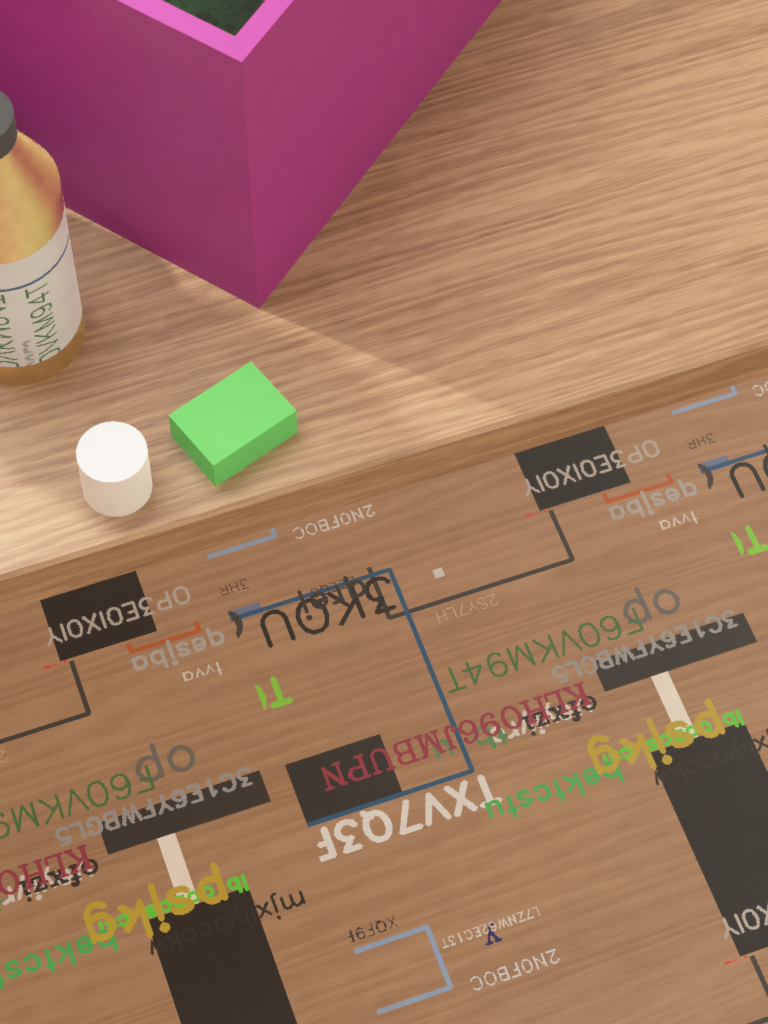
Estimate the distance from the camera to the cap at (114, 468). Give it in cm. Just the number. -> 110.5
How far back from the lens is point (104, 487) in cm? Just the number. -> 110.6
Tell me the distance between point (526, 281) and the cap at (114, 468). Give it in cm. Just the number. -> 21.3
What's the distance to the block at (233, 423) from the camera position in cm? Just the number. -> 113.0
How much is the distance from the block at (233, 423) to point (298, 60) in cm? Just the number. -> 15.7
